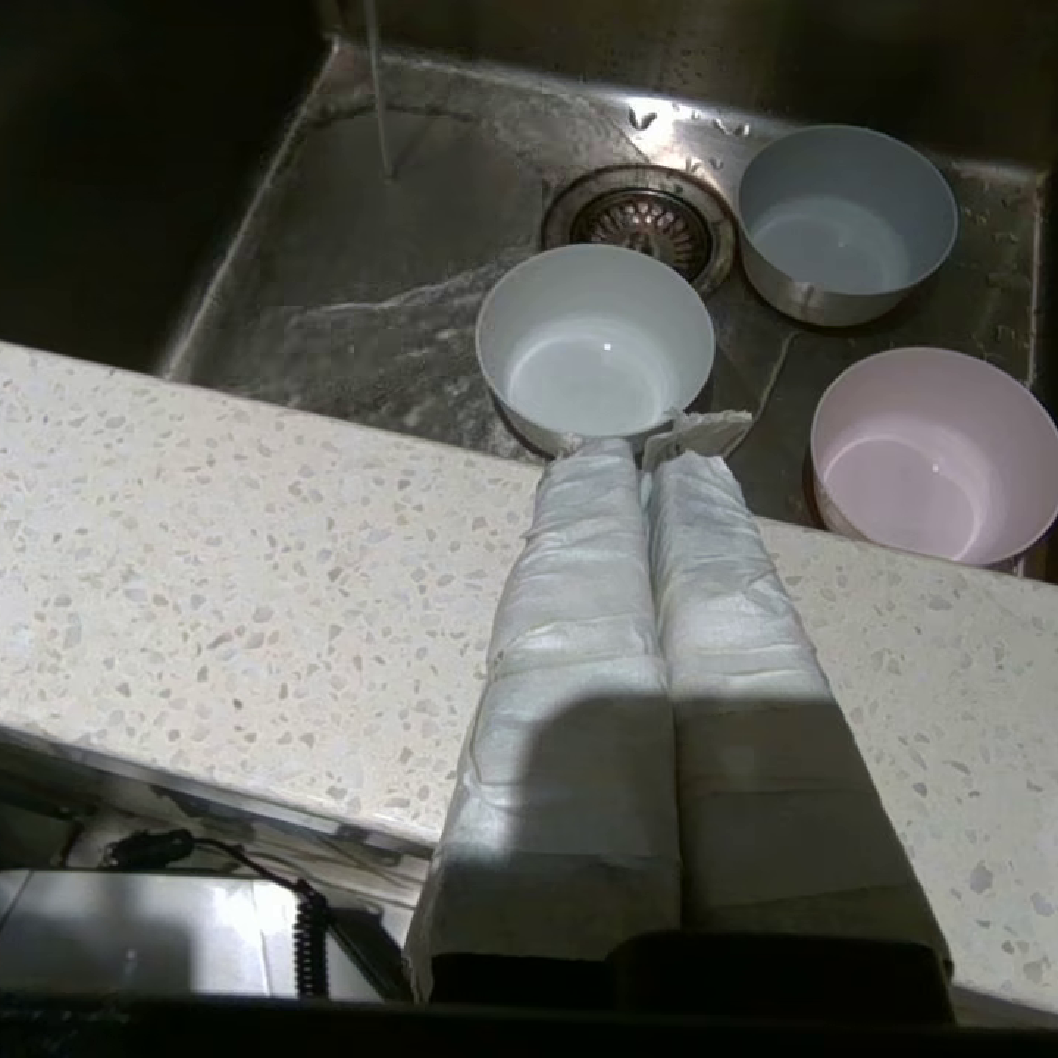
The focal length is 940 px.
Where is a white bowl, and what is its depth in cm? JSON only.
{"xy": [591, 318], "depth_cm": 53.5}
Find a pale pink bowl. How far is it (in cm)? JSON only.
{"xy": [936, 450], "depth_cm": 52.9}
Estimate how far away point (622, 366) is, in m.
0.530
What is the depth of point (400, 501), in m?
0.234
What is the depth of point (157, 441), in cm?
24.0
